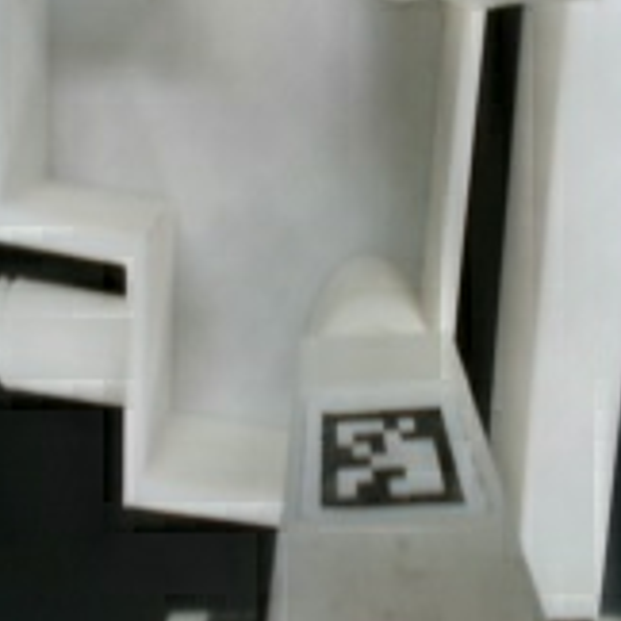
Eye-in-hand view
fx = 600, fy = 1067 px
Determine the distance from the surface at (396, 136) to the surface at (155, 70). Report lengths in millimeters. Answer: 60 millimeters.
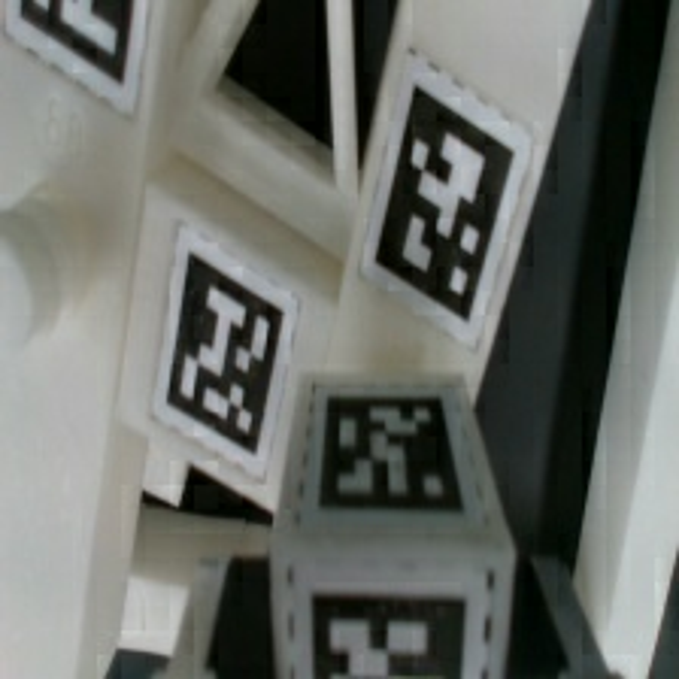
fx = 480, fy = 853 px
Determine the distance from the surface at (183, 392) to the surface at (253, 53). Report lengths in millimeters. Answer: 98 millimeters.
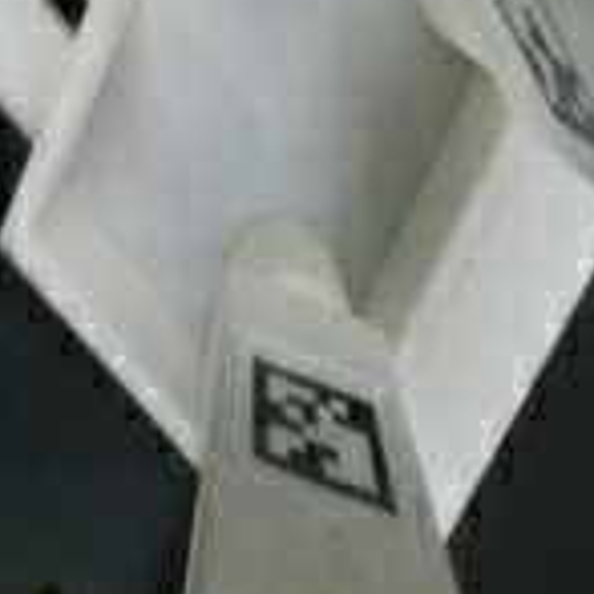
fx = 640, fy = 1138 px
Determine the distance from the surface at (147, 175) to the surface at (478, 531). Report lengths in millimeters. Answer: 99 millimeters.
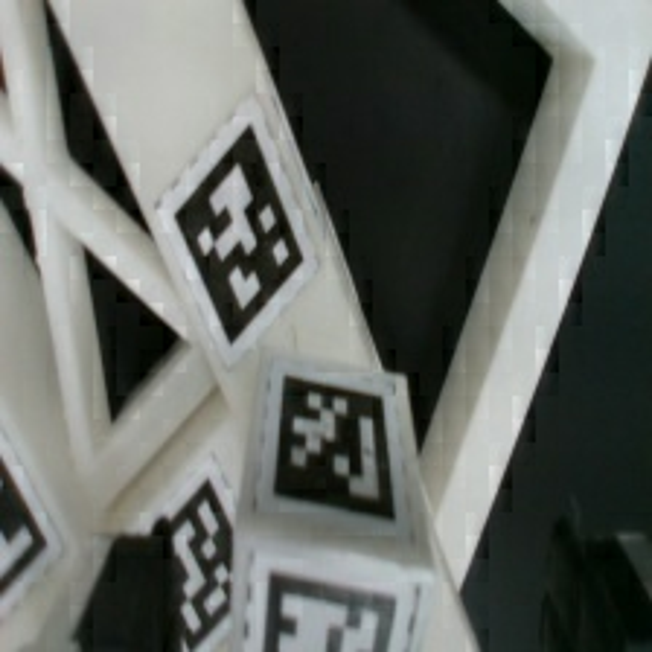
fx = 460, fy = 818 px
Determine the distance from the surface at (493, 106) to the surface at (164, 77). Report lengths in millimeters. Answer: 149 millimeters.
